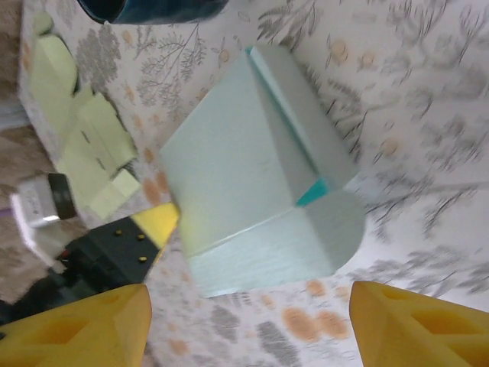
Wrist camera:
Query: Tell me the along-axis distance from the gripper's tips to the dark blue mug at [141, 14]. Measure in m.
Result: 0.147 meters.
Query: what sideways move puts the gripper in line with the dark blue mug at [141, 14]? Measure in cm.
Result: Left 6.7 centimeters.
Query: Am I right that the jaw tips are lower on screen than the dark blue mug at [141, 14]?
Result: Yes.
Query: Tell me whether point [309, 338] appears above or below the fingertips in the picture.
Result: Below.
